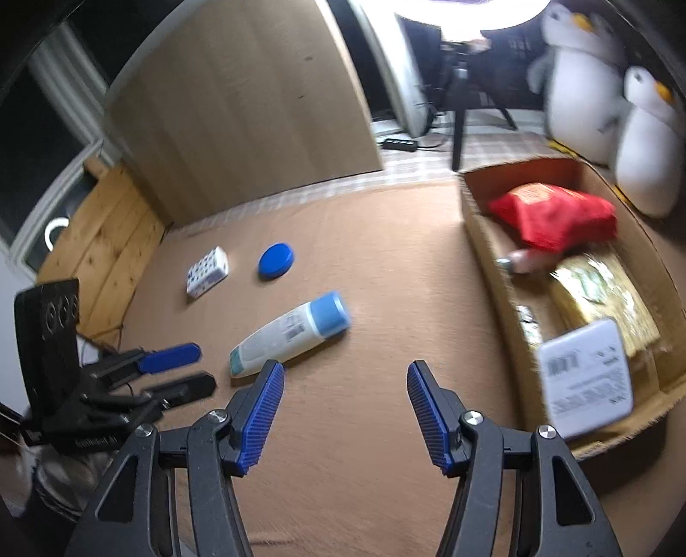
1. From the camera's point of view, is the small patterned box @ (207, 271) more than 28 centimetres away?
Yes.
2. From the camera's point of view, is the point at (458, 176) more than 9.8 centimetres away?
Yes.
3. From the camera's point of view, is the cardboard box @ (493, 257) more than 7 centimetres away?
Yes.
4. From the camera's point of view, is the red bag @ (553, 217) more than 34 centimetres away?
No.
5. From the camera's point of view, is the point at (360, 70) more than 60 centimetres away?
No.
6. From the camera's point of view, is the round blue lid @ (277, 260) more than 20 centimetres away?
Yes.
